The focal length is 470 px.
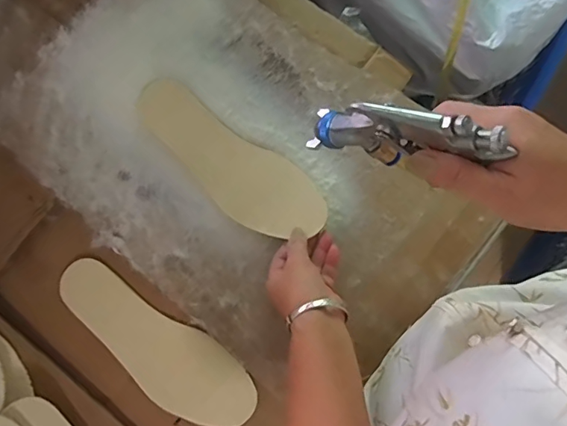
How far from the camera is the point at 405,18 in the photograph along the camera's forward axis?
2.120 ft

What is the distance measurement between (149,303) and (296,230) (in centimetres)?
19.4

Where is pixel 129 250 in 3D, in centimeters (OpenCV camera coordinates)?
(-18.1, 4.4, 54.7)

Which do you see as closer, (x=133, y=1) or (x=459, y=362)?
(x=459, y=362)

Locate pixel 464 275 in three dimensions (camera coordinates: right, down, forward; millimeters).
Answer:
(216, 74, 563)

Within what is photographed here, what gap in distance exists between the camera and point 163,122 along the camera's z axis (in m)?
0.56

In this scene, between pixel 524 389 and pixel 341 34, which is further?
pixel 341 34

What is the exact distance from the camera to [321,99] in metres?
0.58

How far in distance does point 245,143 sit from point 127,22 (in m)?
0.21

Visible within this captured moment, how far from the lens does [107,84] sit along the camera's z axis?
56.3cm

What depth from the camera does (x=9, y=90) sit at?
1.855 feet

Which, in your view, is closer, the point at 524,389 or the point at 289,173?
the point at 524,389

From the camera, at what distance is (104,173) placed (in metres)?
0.56

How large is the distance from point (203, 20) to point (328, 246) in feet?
1.07

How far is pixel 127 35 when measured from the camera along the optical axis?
572 millimetres

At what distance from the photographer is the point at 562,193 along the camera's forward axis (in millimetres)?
272

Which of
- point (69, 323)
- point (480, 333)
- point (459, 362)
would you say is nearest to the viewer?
point (459, 362)

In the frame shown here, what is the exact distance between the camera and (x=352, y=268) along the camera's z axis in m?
0.56

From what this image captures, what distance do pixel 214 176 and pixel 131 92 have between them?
0.483ft

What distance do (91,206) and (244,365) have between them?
0.850 ft

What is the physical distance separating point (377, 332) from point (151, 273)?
0.27m

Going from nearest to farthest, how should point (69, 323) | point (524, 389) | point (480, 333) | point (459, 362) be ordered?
point (524, 389) → point (459, 362) → point (480, 333) → point (69, 323)

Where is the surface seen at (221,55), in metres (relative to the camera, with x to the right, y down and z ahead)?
(-0.079, -0.199, 0.585)
